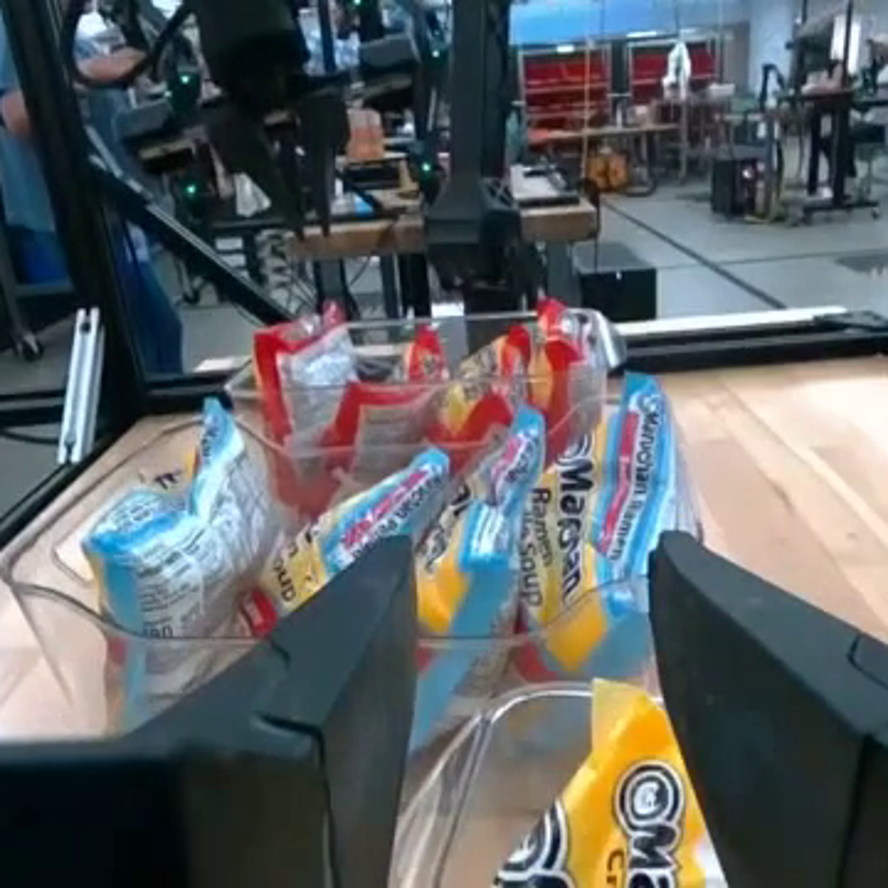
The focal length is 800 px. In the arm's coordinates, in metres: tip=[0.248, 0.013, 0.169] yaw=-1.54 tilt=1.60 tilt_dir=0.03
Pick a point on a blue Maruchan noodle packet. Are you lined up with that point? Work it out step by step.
Blue Maruchan noodle packet: at (472, 608)
Spot straight below the gripper: below the picture
Offset right in the picture ≈ -0.018 m
Offset up in the picture ≈ 0.148 m
Picture right, in the arm's axes = (cos(yaw), sin(yaw)) = (cos(-1.54), sin(-1.54)) = (0.031, -1.000)
Picture up, in the arm's axes = (-sin(yaw), cos(yaw)) = (1.000, 0.031)
Move = offset right × picture right + offset up × picture up = -0.018 × (0.031, -1.000) + 0.148 × (1.000, 0.031) = (0.147, 0.023) m
Target = tip + move = (0.248, 0.013) + (0.147, 0.023) = (0.395, 0.036) m
Distance to move = √(0.147² + 0.023²) = 0.149 m
Lined up (within 0.02 m)? 0.149 ≥ 0.02, so no
